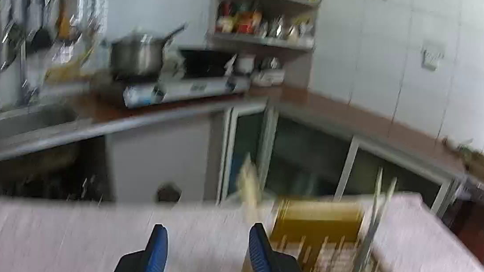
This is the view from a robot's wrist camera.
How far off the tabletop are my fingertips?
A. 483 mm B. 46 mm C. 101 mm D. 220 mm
D
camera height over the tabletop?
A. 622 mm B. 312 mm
B
